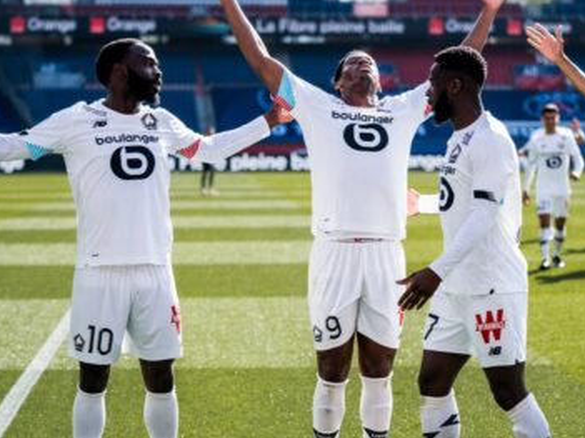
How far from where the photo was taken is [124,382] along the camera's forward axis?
917 cm

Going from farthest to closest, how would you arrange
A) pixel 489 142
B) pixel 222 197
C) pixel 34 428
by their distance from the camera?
pixel 222 197
pixel 34 428
pixel 489 142

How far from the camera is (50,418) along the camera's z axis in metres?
7.99

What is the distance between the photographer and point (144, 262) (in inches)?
229

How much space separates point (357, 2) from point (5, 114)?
16634 mm

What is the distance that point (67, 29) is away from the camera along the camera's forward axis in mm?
49306

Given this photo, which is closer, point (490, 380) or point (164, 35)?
point (490, 380)

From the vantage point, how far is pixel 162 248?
5905mm

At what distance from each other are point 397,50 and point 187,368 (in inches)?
1779

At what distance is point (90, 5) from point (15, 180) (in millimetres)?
13839

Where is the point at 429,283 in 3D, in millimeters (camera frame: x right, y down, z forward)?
(634, 302, 5172)

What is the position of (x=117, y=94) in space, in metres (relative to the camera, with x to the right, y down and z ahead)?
(-0.91, -0.65, 5.95)

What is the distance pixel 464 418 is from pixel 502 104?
44.7 m

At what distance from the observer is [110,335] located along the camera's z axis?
5.79 metres

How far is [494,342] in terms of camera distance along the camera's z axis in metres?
5.42

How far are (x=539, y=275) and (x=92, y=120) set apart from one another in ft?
35.3

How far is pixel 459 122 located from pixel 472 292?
2.77 ft

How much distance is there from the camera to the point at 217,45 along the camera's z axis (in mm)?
52780

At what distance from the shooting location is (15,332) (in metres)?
11.6

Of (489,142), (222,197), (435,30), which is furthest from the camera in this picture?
(435,30)

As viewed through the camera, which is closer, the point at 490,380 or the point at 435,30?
the point at 490,380

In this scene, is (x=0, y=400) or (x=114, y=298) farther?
(x=0, y=400)

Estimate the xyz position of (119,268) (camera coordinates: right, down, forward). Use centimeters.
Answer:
(-89, 26, 583)
